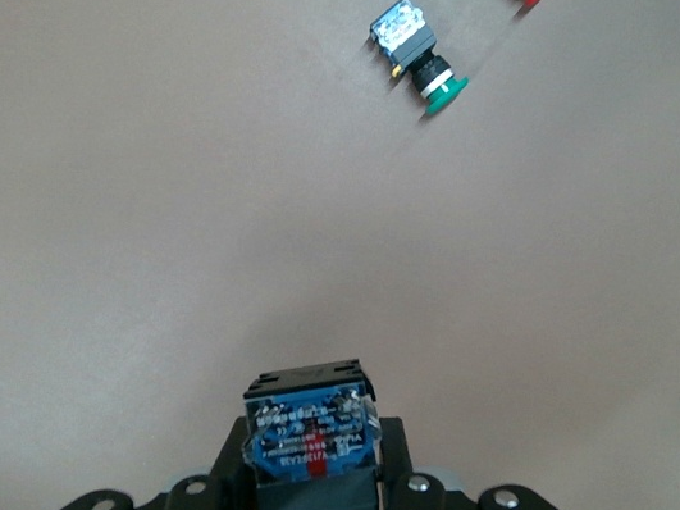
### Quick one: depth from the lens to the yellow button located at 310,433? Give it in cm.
It's 13.7 centimetres away.

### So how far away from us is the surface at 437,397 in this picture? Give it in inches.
About 17.4 inches.

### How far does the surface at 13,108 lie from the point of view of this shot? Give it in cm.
Close to 39.8 centimetres.

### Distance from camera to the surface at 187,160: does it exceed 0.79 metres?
nope

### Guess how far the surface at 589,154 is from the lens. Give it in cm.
I'd say 39.7 centimetres.

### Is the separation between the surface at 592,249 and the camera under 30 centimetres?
nope

